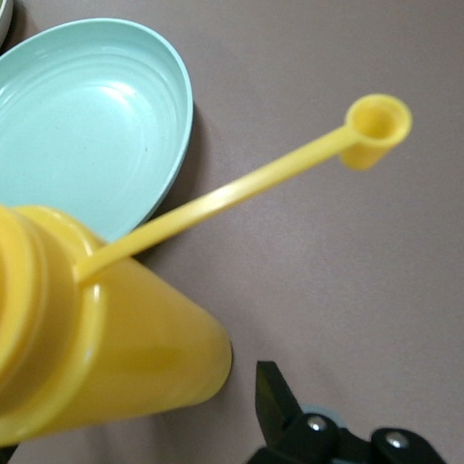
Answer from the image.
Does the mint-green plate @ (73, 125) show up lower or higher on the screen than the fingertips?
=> higher
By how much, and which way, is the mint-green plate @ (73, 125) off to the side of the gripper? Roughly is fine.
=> left 0.06 metres
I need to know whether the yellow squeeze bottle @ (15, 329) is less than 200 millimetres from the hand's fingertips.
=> yep
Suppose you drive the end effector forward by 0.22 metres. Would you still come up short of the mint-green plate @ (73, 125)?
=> nope
